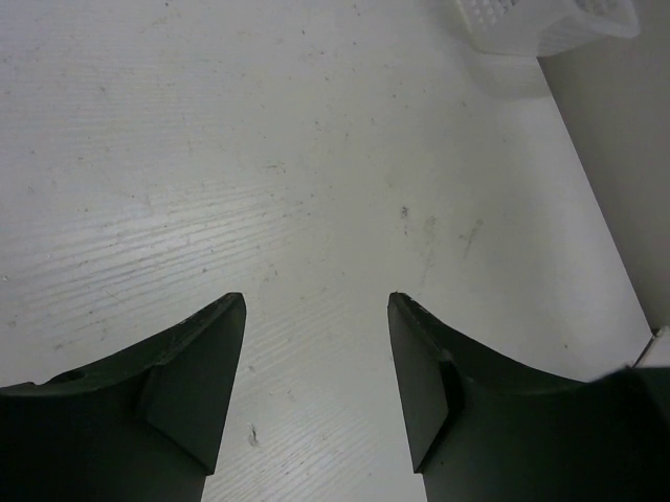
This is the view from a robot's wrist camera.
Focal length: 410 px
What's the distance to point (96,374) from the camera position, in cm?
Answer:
Roughly 7.6 cm.
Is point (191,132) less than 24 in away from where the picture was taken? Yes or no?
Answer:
Yes.
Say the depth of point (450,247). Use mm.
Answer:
Roughly 350 mm.
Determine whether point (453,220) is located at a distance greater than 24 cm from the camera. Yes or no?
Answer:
Yes.
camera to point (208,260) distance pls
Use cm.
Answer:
Roughly 22.7 cm.
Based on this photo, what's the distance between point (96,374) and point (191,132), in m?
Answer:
Roughly 0.192 m.
